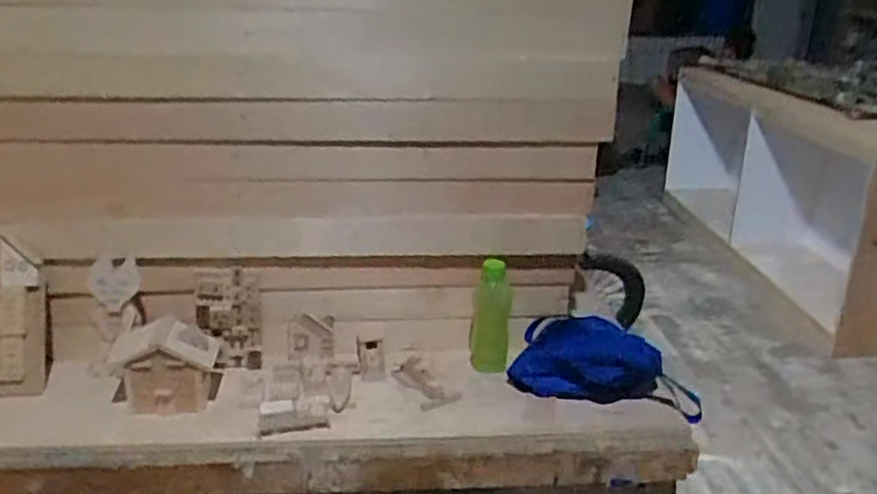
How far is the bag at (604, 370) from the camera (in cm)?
125.8
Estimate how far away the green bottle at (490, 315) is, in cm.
132.9
